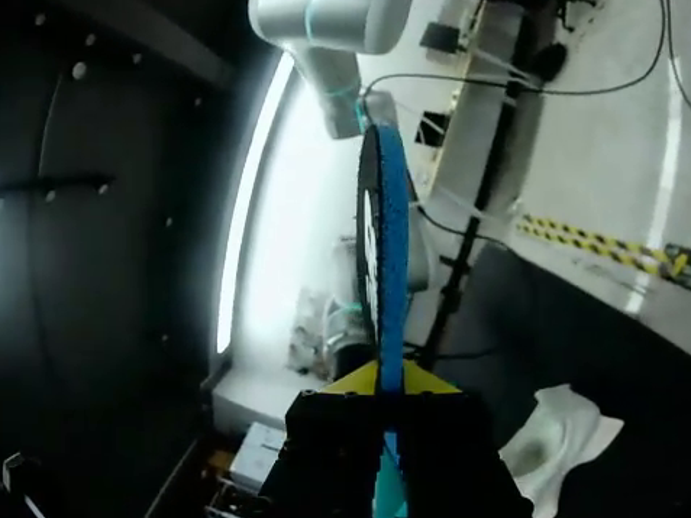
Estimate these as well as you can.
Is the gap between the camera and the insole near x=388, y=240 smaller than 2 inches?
No
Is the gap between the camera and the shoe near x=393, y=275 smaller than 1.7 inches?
No
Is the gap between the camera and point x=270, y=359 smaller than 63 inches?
No
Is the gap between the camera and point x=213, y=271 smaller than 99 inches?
No
